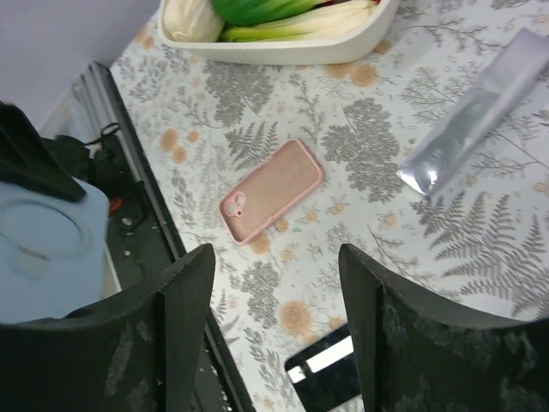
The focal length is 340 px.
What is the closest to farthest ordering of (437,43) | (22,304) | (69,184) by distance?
(22,304) < (69,184) < (437,43)

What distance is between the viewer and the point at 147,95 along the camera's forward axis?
61.2 cm

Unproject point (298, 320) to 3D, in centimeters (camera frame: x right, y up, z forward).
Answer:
(2.5, -13.5, 40.8)

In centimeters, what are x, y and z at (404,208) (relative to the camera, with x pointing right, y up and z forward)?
(13.9, 0.2, 36.7)

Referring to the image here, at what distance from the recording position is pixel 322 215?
0.41 meters

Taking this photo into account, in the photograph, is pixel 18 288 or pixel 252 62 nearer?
pixel 18 288

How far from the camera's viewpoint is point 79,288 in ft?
0.59

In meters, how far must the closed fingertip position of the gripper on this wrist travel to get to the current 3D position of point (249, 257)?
0.31

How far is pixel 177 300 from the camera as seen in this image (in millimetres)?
99

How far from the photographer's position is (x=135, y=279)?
1.804ft

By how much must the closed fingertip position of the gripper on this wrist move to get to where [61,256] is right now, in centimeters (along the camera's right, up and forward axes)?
(-12.0, -0.7, 3.8)

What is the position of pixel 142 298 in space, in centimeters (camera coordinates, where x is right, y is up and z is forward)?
(-3.5, -2.3, 8.6)

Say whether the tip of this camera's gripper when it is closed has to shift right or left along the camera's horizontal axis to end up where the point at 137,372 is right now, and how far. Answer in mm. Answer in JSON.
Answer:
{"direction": "left", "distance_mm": 28}

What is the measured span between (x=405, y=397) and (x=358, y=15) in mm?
398

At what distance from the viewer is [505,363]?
0.148 ft

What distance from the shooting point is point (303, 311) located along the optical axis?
40.6 cm

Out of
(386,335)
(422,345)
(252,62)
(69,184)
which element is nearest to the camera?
(422,345)

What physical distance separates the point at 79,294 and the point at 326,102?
355mm

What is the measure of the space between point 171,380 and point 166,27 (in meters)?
0.51

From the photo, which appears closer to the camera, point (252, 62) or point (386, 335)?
point (386, 335)

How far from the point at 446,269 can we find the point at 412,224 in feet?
0.19

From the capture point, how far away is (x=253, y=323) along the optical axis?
437 millimetres

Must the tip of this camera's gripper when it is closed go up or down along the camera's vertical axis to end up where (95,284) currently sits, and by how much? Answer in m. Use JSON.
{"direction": "down", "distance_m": 0.023}

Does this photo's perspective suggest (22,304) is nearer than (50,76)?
Yes

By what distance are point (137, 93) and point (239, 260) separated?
15.47 inches

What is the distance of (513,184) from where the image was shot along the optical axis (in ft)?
1.05

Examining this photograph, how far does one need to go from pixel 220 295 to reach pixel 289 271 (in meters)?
0.11
